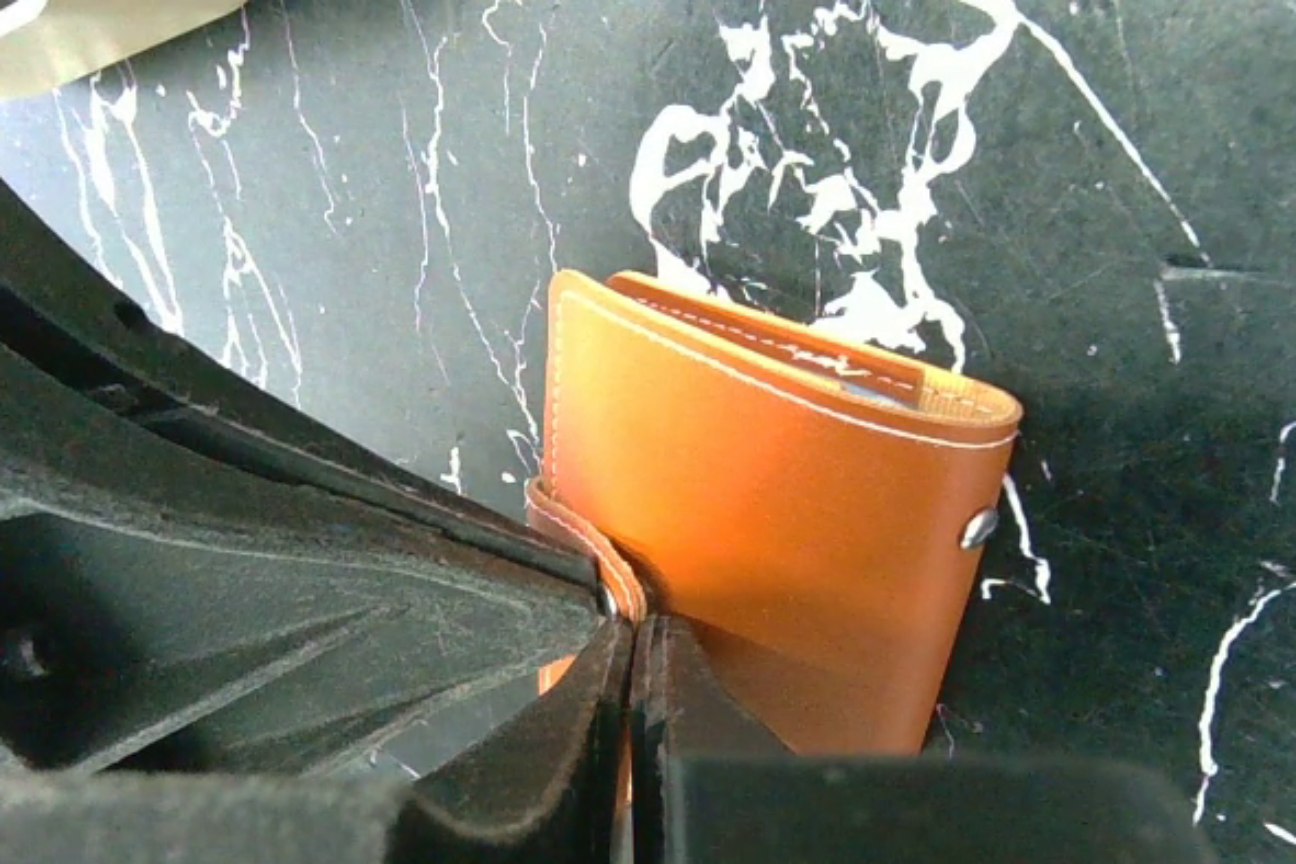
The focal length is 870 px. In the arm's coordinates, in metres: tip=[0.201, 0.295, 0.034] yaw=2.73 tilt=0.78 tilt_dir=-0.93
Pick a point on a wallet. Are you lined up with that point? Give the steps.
Wallet: at (768, 481)
Going straight down, the gripper lands at: (712, 581)
Gap right in the image ≈ 0.022 m
Gap up in the image ≈ 0.035 m
Image right, in the arm's axes = (cos(yaw), sin(yaw)) = (cos(2.73), sin(2.73)) = (-0.916, 0.400)
Image up, in the arm's axes = (-sin(yaw), cos(yaw)) = (-0.400, -0.916)
Move = gap right · image right + gap up · image up = 0.022 · (-0.916, 0.400) + 0.035 · (-0.400, -0.916) = (-0.034, -0.023) m
Goal = tip + move = (0.201, 0.295) + (-0.034, -0.023) = (0.167, 0.272) m
Distance to move = √((-0.034)² + (-0.023)²) = 0.041 m
Lined up (within 0.02 m)? 0.041 ≥ 0.02, so no
